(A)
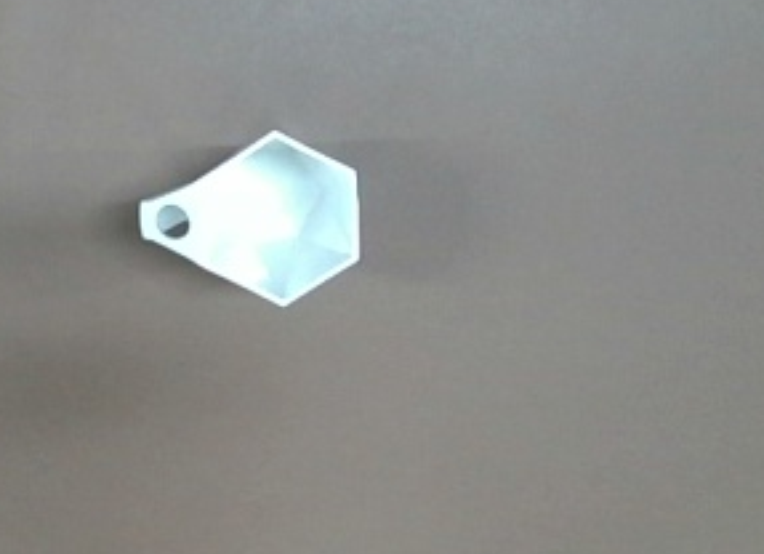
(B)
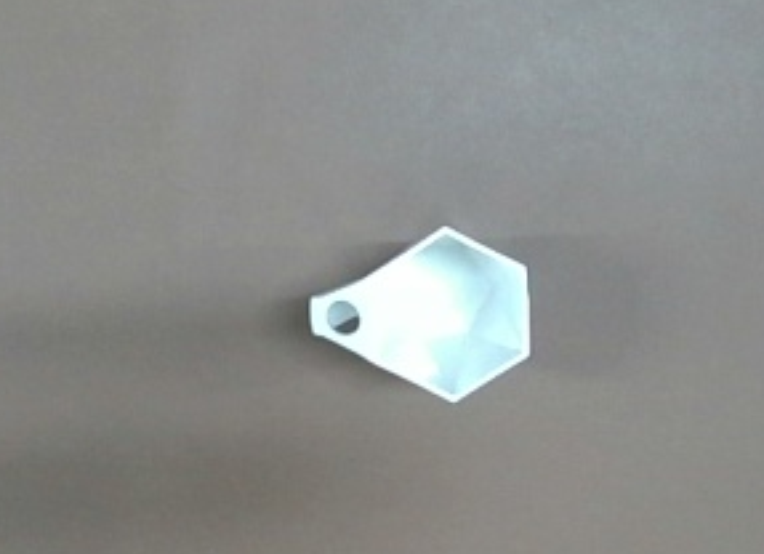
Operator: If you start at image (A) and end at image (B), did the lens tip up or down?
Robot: up
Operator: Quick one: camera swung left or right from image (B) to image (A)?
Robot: right
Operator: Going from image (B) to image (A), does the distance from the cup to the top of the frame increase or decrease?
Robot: decrease
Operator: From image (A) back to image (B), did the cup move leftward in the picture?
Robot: no
